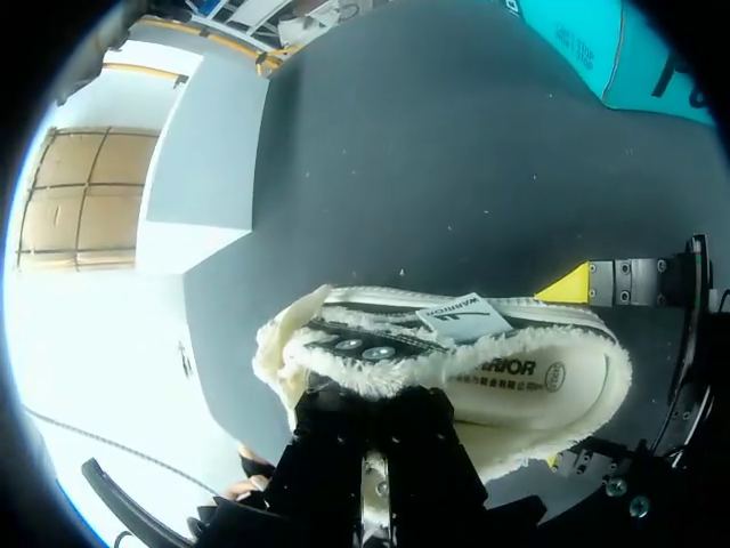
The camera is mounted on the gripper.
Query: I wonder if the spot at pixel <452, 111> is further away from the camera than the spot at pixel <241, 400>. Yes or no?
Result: No
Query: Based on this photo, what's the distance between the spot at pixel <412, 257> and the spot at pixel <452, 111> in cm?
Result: 12.0cm
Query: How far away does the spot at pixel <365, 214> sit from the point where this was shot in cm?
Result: 18.5cm
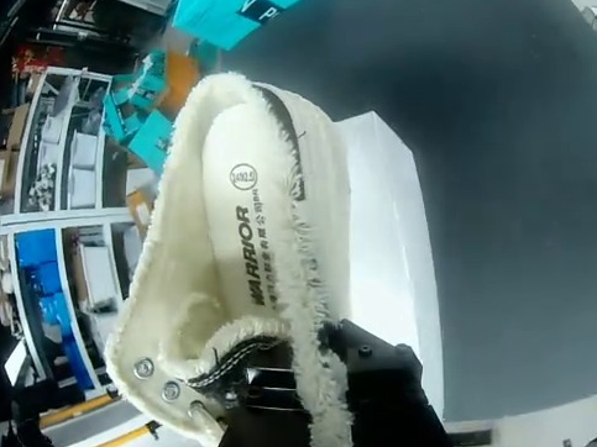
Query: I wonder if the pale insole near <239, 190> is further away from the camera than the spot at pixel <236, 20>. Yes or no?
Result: No
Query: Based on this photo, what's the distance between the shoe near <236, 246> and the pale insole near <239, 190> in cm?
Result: 2.4cm
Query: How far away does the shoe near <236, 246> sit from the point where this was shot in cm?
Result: 11.2cm
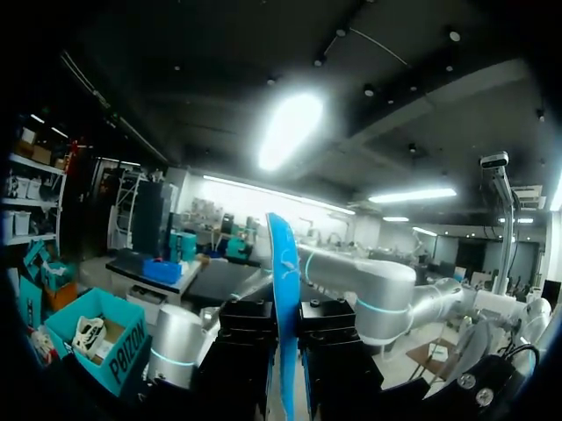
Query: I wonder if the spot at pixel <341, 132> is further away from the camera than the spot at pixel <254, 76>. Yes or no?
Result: Yes
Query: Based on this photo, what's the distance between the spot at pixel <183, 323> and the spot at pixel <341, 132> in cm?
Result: 324.4cm
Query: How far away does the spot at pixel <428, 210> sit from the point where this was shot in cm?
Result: 500.7cm
